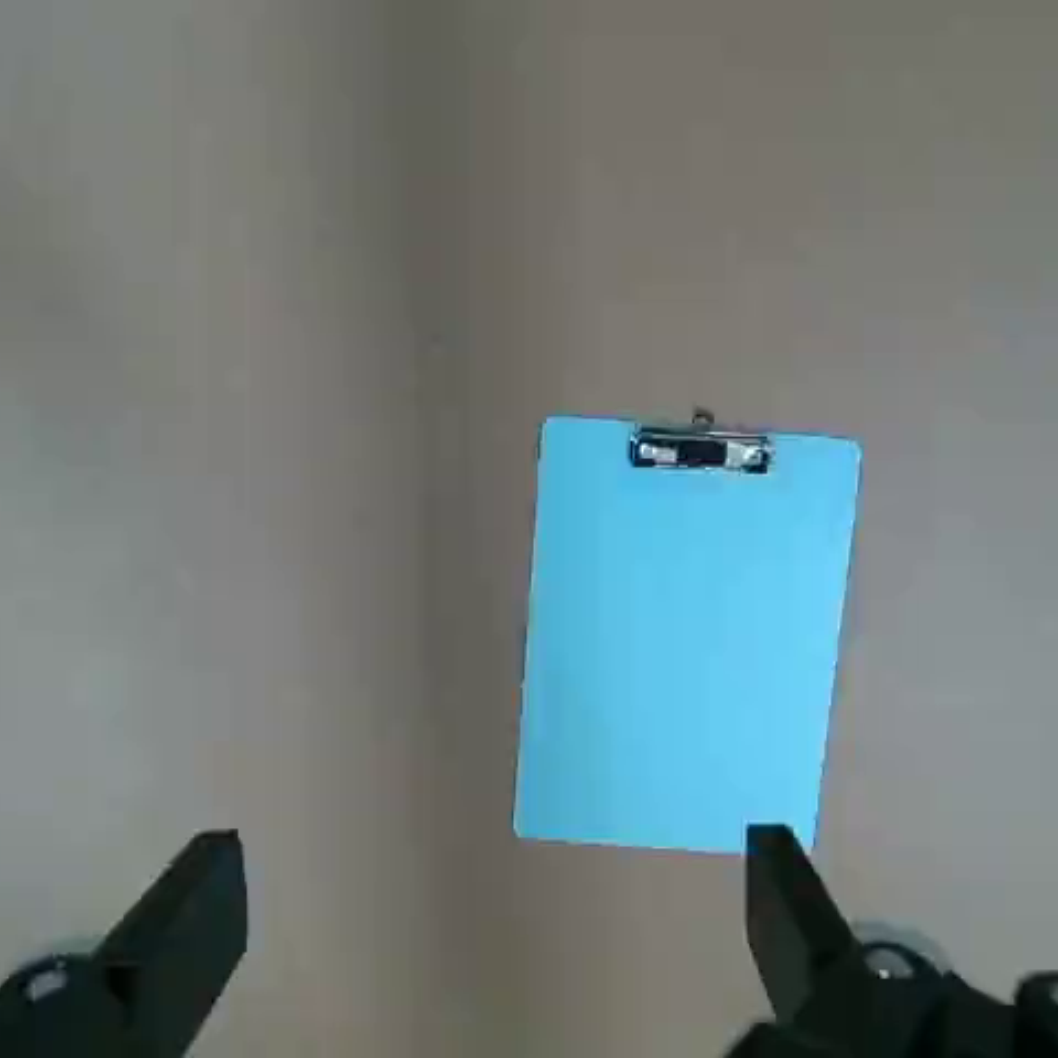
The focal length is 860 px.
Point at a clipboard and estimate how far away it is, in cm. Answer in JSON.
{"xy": [691, 545], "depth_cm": 60.2}
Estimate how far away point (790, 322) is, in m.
0.58
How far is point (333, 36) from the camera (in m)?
0.56
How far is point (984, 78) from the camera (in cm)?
55.6
